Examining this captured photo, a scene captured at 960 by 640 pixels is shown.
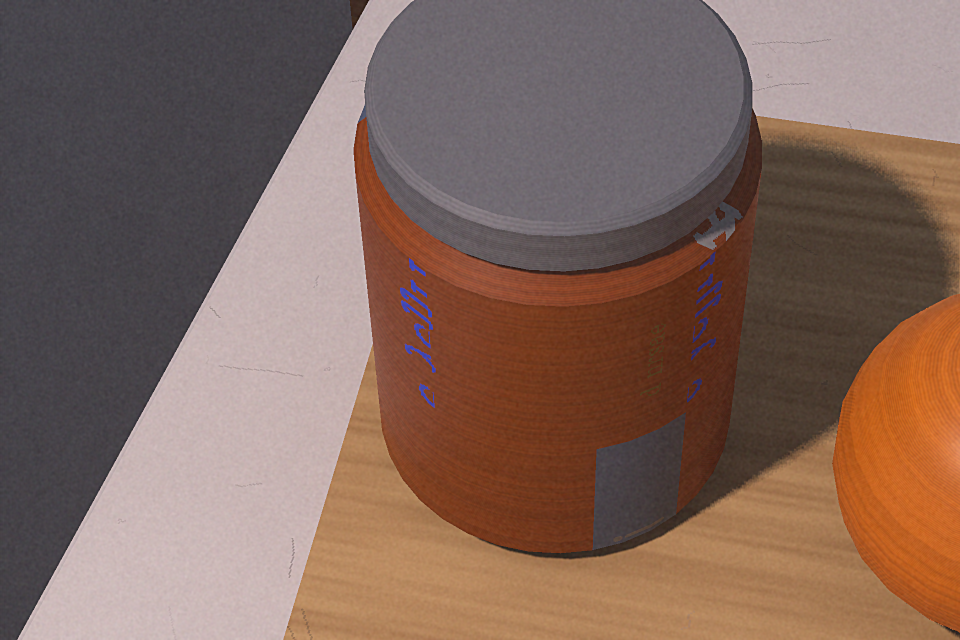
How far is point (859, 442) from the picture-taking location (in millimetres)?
463

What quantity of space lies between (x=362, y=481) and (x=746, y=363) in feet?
0.340

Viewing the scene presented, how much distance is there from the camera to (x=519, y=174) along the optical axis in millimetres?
420

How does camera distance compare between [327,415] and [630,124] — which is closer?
[630,124]

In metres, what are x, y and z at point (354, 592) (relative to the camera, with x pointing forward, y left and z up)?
(0.503, 0.030, -0.065)

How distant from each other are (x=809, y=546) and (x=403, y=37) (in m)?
0.162

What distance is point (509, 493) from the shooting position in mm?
483

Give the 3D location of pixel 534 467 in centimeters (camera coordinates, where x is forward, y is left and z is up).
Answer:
(47.3, -1.2, -3.3)

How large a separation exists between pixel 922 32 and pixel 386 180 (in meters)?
0.239

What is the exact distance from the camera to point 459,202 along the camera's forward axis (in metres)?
0.416

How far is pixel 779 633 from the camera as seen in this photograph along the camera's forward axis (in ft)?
1.619

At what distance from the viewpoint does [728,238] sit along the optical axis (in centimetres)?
43.5

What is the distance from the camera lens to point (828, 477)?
519 millimetres

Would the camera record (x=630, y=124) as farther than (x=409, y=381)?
No

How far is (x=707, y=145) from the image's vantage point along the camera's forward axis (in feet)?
1.390

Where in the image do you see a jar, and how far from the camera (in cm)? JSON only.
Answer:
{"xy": [557, 258], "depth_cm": 41.8}

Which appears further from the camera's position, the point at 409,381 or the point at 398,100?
the point at 409,381

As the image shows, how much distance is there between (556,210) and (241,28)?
0.614 metres
